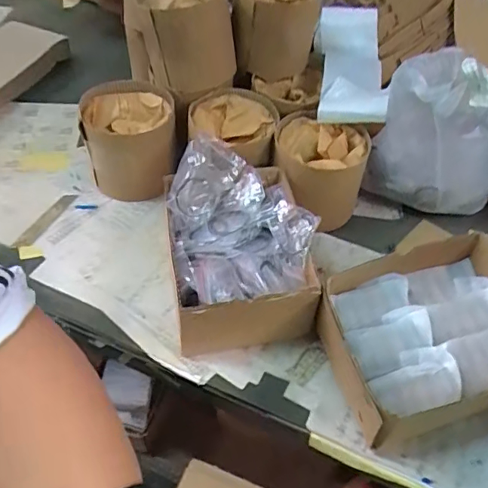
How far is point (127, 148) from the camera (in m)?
0.637
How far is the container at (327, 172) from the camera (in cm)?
65.9
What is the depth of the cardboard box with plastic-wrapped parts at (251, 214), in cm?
57.5
